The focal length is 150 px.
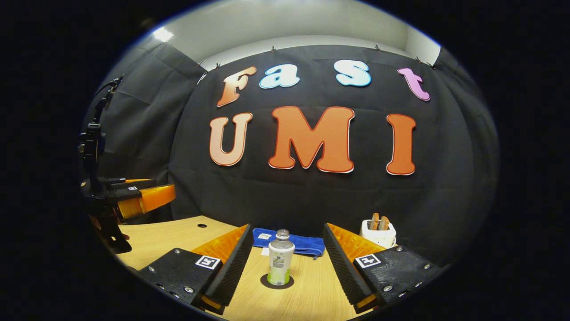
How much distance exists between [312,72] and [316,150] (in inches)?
20.61

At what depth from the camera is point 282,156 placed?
0.582 meters

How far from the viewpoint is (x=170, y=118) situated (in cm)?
69.7

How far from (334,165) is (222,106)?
2.396ft

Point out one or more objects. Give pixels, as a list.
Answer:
- water bottle (280, 257)
- dark round coaster (277, 286)

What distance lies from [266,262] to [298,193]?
0.325 meters

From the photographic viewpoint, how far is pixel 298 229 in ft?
1.828

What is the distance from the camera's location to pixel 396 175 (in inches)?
17.53

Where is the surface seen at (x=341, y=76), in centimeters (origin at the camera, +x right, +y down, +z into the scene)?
(28.8, -51.5, 56.5)

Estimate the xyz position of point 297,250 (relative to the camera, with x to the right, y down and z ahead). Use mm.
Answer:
(43, 365, 442)

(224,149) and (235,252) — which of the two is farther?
(224,149)

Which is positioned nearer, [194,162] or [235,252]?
[235,252]

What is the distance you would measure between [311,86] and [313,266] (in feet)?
2.830

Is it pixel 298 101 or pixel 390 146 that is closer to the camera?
pixel 390 146

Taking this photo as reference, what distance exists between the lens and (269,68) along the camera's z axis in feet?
2.358

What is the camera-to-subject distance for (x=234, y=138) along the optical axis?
0.669m

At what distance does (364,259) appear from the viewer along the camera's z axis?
6.1 centimetres

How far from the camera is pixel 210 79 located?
2.810ft
